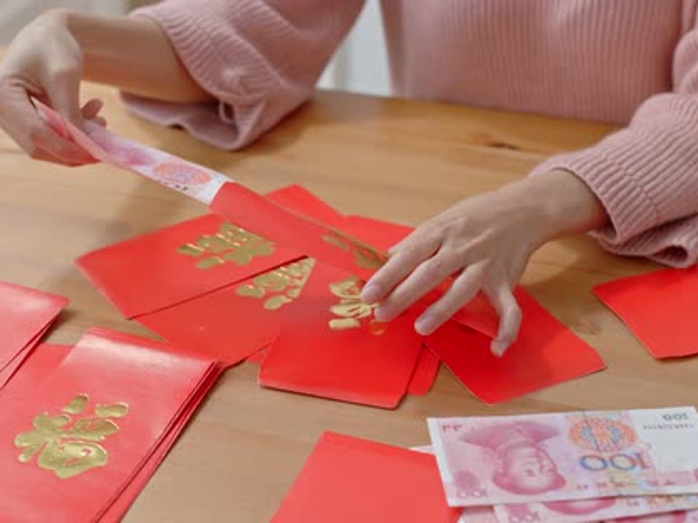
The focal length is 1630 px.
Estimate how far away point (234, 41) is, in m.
1.117
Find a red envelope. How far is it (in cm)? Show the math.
Pixel: (331, 247)
Edge pixels: (217, 196), (495, 324)
Apparent size = √((495 - 217)² + (324 - 196)²) = 306 px
True size ≈ 16.9 cm
Depth = focal length · true size / apparent size = 1630 · 16.9 / 306 = 90.0 cm
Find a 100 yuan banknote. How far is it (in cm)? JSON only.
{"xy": [576, 455], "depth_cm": 80.8}
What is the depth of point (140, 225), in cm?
100.8
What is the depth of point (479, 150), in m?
1.086
